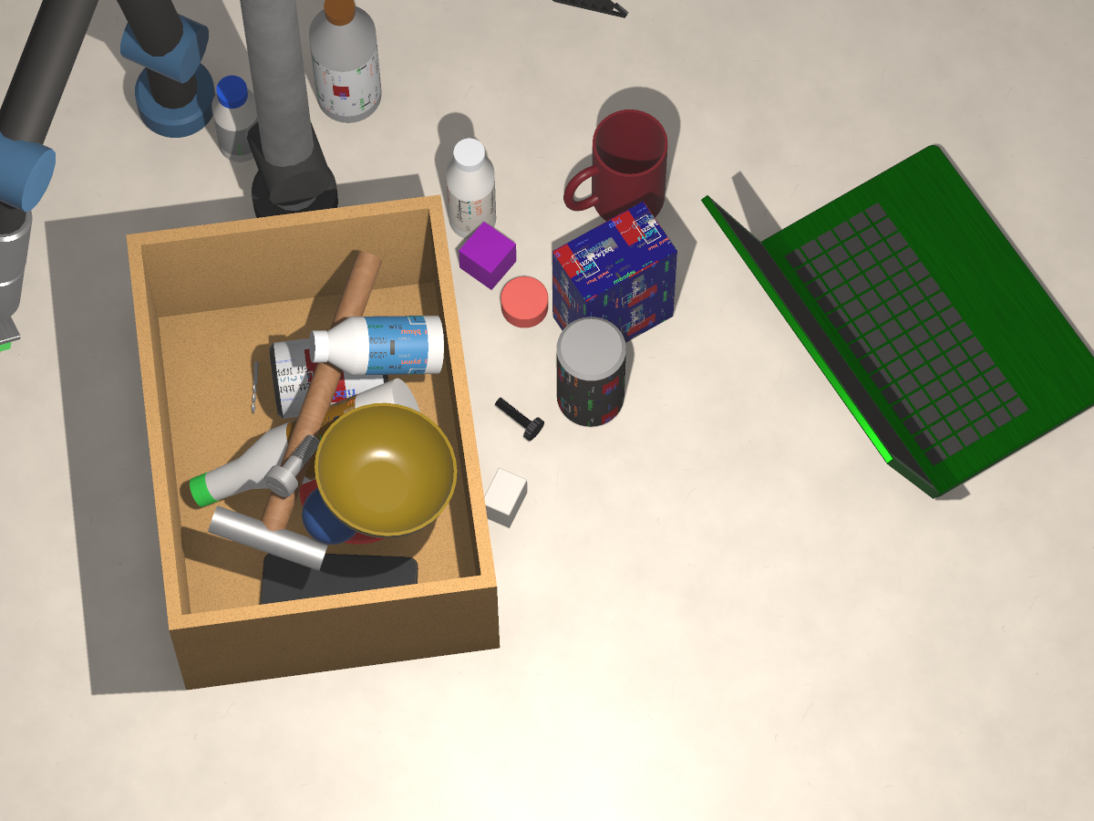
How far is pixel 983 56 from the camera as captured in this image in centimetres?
389.4

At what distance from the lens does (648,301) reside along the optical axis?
146.14 inches

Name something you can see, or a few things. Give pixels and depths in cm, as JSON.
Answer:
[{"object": "mug", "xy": [624, 165], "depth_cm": 384.3}, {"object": "bolt", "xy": [521, 420], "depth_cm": 372.4}]

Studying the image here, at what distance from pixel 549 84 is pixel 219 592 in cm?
63.2

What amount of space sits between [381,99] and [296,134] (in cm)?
24.6

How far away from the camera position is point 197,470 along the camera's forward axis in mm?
3719

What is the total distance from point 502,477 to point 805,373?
0.322 metres

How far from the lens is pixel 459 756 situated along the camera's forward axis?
3609 mm

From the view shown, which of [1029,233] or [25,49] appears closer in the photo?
[25,49]

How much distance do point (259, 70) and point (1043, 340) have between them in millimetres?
822

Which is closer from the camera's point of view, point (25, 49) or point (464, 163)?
point (25, 49)

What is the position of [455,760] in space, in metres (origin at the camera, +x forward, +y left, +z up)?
(3.607, 0.086, -0.329)

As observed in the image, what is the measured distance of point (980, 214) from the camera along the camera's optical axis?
381.2 centimetres

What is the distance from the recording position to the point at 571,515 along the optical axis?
3702mm

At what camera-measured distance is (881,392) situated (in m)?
3.738

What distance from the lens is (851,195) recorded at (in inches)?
150.40

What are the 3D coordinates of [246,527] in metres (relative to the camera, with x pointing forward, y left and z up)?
(3.584, 0.280, -0.109)
